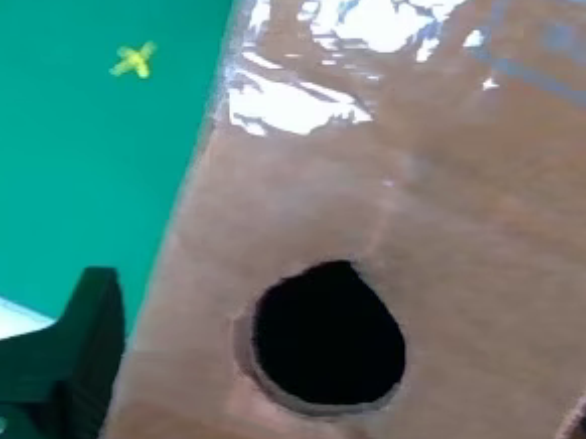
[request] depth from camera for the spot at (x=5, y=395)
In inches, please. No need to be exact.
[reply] 5 inches
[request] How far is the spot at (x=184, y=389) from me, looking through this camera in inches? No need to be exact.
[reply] 4 inches
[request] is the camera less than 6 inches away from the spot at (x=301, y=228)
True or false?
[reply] true
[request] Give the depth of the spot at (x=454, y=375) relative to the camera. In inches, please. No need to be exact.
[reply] 4 inches
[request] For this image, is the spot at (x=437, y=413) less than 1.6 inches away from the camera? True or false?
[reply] false
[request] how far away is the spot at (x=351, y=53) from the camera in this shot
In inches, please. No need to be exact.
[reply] 3 inches
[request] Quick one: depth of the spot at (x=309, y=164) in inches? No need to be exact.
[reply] 4 inches
